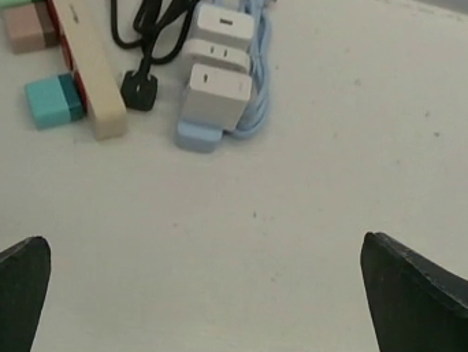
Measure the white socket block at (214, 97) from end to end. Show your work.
True size ≈ 5.4 cm
Opposite edges: (187, 91), (247, 105)
Apparent size = √((247 - 187)² + (105 - 91)²) = 62 px
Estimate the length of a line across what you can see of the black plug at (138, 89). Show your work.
True size ≈ 3.8 cm
Opposite edges: (134, 108), (143, 71)
Apparent size = √((143 - 134)² + (108 - 71)²) = 38 px
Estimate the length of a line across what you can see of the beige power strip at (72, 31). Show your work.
True size ≈ 3.2 cm
Opposite edges: (61, 35), (93, 24)
Apparent size = √((93 - 61)² + (35 - 24)²) = 34 px
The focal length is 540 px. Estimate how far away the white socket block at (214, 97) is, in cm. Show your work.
Depth = focal length × true size / apparent size = 540 × 5.4 / 62 = 47.0 cm
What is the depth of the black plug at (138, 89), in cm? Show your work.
Depth = focal length × true size / apparent size = 540 × 3.8 / 38 = 54.0 cm
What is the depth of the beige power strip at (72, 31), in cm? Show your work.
Depth = focal length × true size / apparent size = 540 × 3.2 / 34 = 50.8 cm
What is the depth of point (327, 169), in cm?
55.4
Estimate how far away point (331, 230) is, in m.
0.523
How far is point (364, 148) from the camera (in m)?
0.578
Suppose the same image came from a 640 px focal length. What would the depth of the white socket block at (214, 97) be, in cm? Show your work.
Depth = focal length × true size / apparent size = 640 × 5.4 / 62 = 55.7 cm
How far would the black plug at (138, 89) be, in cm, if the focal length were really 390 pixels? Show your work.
Depth = focal length × true size / apparent size = 390 × 3.8 / 38 = 39.0 cm
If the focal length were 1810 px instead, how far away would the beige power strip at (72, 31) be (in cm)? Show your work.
Depth = focal length × true size / apparent size = 1810 × 3.2 / 34 = 170.4 cm
